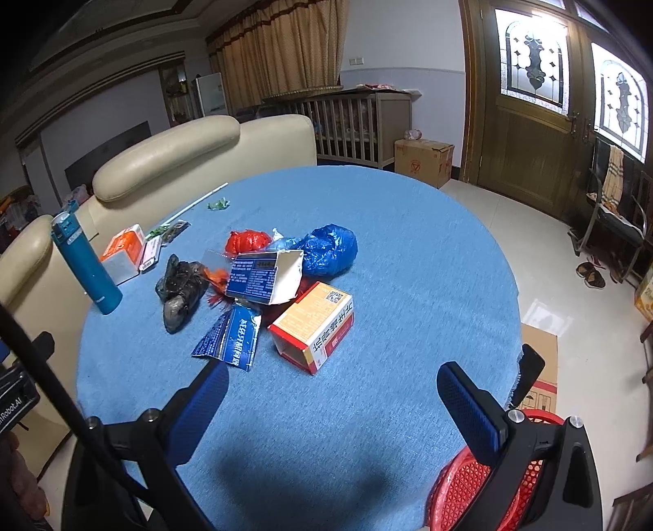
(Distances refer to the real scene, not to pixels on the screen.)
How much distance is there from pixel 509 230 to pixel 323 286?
1926 millimetres

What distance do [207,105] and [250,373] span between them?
493.0 cm

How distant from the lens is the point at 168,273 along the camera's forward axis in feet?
1.010

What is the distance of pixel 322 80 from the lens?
7.563 ft

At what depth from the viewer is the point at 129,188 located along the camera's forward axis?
507 millimetres

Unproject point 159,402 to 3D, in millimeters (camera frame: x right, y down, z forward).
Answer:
(-210, 140, 232)

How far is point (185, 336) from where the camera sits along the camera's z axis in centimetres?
30.6

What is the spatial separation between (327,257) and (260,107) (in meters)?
3.787

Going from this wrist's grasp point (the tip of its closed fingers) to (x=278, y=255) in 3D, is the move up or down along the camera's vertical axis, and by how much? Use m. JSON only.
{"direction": "up", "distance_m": 0.071}

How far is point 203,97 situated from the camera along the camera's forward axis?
10.057ft

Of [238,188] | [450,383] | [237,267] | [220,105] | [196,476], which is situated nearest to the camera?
[450,383]

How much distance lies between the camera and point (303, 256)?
0.983ft

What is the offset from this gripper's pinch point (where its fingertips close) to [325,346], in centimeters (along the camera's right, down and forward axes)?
(-0.6, 2.4, 12.4)

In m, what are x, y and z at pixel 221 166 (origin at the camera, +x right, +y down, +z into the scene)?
(-0.374, -0.413, 0.731)

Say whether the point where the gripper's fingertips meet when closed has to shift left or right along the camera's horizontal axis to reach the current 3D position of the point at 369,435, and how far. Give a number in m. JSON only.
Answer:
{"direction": "right", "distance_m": 0.035}

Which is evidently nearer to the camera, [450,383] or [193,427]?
[193,427]

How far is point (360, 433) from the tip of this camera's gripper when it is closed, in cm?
12.7

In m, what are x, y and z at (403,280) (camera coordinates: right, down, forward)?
(0.102, -0.009, 0.344)

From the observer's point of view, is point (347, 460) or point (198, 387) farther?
point (347, 460)

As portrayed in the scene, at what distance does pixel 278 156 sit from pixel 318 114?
1.615m

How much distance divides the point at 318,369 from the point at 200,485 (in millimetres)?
185

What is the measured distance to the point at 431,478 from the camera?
6.36 inches

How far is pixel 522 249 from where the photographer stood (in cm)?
136.6

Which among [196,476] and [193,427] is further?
[196,476]

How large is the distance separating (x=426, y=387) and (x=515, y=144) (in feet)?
8.313

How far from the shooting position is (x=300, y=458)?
19.1 centimetres

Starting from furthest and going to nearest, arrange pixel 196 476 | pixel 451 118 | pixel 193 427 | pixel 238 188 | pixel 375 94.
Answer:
pixel 451 118 → pixel 375 94 → pixel 238 188 → pixel 196 476 → pixel 193 427
